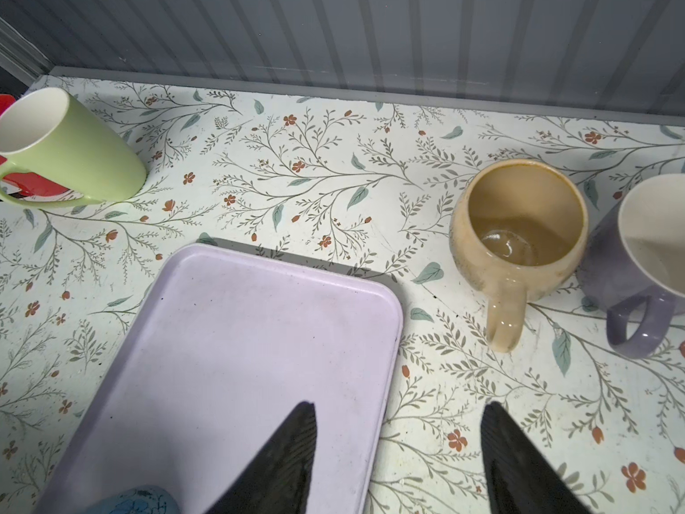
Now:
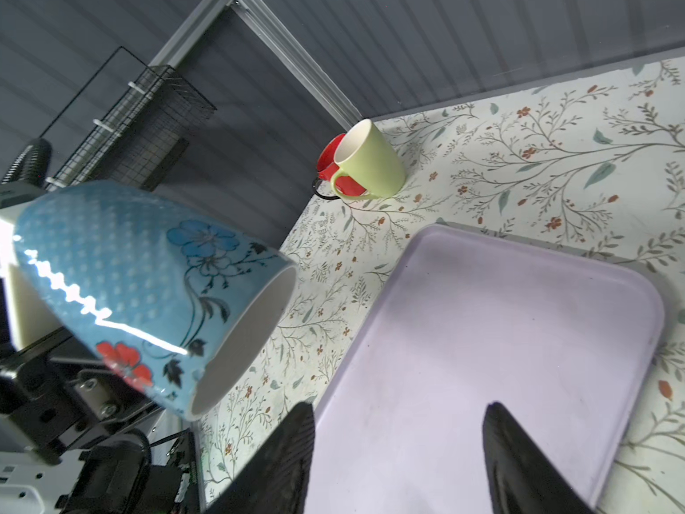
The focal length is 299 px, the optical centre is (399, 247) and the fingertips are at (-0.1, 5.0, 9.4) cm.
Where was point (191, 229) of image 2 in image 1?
out of view
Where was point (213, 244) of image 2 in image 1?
out of view
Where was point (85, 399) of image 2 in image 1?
out of view
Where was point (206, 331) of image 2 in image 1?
out of view
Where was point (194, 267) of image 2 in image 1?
out of view
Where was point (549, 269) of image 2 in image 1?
[324, 288]
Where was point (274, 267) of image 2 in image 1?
out of view
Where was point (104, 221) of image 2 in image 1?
out of view
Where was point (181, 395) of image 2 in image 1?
out of view
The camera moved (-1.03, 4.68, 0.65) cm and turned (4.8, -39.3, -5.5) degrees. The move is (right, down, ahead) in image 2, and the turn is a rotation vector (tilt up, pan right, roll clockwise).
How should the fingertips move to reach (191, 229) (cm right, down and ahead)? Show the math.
Match in image 1: out of view, so can't triangulate
Depth ~ 13.4 cm
Right of the camera = (x - centre x) * depth / focal length = (191 - 399) * 13.4 / 299 = -9.3 cm
Down from the camera = (y - centre y) * depth / focal length = (229 - 247) * 13.4 / 299 = -0.8 cm
Offset = (right, down, depth) - fingertips = (-9.3, -0.8, 13.4) - (-0.1, 5.0, 9.4) = (-9.2, -5.8, 4.0) cm
Between the fingers? no
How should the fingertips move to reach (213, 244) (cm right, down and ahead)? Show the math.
Match in image 1: out of view, so can't triangulate
Depth ~ 13.2 cm
Right of the camera = (x - centre x) * depth / focal length = (213 - 399) * 13.2 / 299 = -8.2 cm
Down from the camera = (y - centre y) * depth / focal length = (244 - 247) * 13.2 / 299 = -0.1 cm
Offset = (right, down, depth) - fingertips = (-8.2, -0.1, 13.2) - (-0.1, 5.0, 9.4) = (-8.1, -5.1, 3.8) cm
Between the fingers? no
